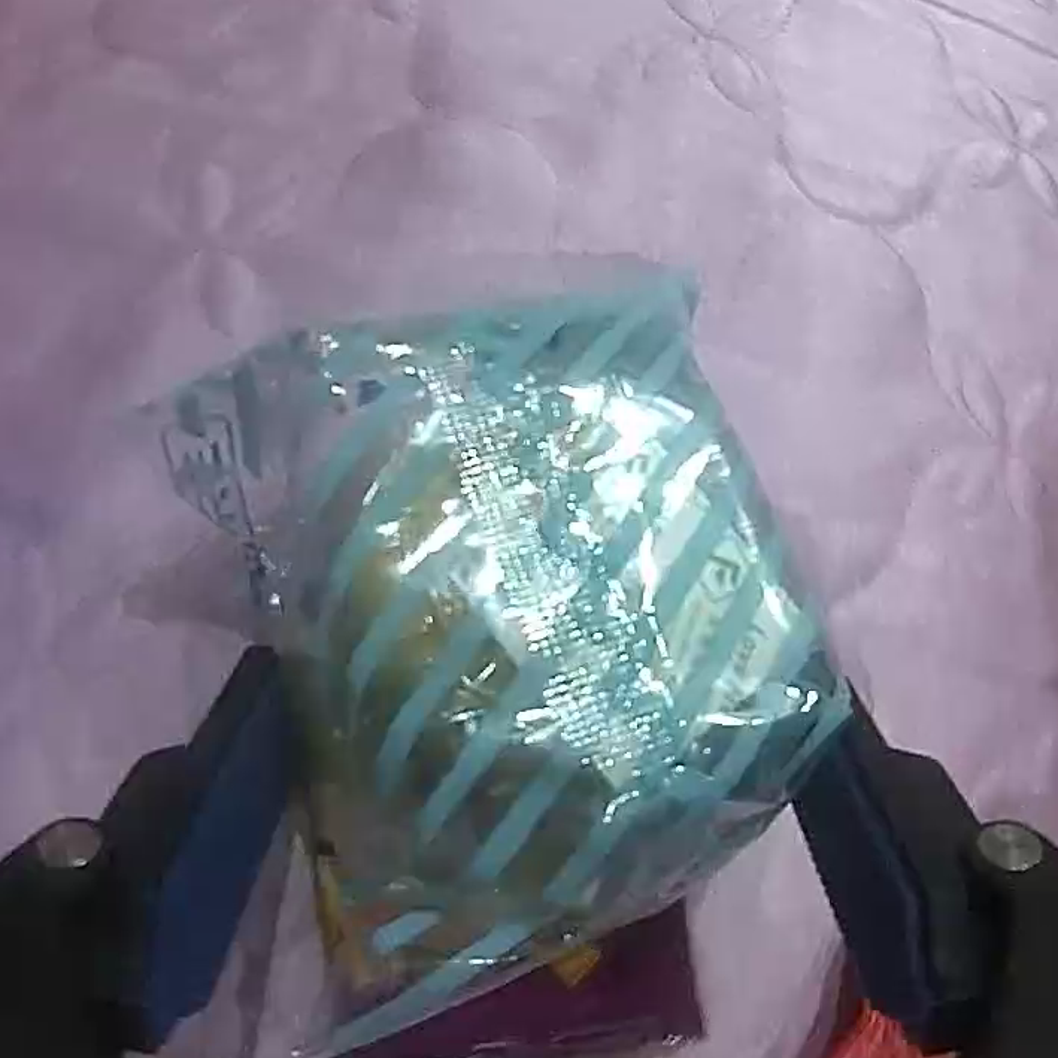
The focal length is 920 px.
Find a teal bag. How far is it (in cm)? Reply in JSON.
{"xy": [520, 617], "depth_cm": 9.5}
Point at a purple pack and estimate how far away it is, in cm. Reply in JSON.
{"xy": [596, 1021], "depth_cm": 10.3}
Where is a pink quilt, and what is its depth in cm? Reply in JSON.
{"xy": [669, 51], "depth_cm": 17.9}
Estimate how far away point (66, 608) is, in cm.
12.9
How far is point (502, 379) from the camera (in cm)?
11.0
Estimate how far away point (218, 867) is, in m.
0.083
